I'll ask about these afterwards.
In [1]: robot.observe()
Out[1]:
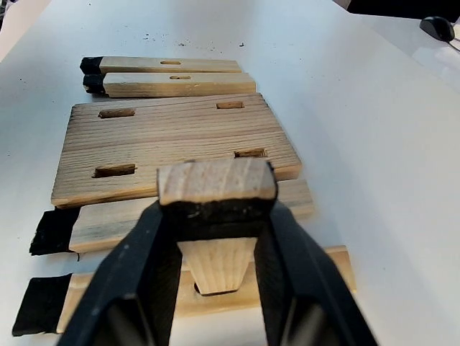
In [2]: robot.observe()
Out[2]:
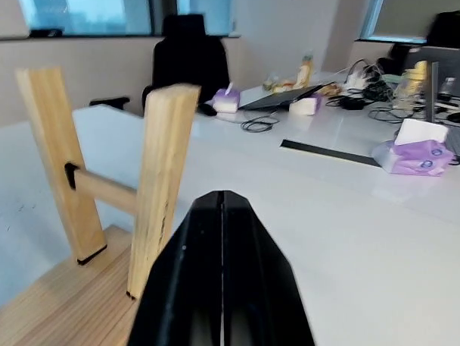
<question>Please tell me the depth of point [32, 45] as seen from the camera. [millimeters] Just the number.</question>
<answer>1067</answer>
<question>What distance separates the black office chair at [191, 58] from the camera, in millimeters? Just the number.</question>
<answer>1436</answer>
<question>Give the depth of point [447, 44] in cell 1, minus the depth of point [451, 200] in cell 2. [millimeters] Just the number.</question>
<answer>119</answer>
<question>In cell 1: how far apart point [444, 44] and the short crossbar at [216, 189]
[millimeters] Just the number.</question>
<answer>859</answer>
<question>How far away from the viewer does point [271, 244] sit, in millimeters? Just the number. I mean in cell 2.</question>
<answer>69</answer>
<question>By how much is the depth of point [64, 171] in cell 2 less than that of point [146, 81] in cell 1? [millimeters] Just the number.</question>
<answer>59</answer>
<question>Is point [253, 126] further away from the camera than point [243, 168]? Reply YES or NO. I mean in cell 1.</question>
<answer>YES</answer>
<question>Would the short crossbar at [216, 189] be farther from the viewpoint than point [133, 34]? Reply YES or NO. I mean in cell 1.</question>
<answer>NO</answer>
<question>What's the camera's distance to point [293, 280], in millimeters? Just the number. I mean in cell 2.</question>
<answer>61</answer>
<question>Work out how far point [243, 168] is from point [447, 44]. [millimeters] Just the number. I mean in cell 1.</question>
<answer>860</answer>
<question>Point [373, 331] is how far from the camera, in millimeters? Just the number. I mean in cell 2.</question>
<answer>236</answer>
